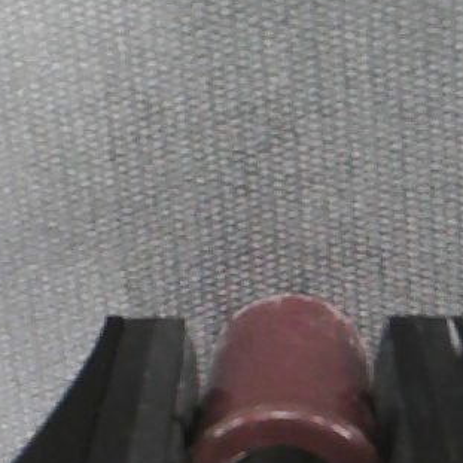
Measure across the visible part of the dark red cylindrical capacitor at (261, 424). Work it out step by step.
Physical span ≈ 2.2 cm
Opposite edges: (200, 424), (372, 424)
Span in the image = 372 − 200 = 172 px
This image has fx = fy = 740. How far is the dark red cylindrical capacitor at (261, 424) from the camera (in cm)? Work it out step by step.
Depth = focal length × physical span ÷ span in the image = 740 × 2.2 ÷ 172 = 9.5 cm
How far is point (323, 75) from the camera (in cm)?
12.8
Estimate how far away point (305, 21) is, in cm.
12.6
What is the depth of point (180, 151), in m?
0.132
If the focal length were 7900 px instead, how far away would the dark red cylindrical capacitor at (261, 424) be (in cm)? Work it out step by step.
Depth = focal length × physical span ÷ span in the image = 7900 × 2.2 ÷ 172 = 101.0 cm
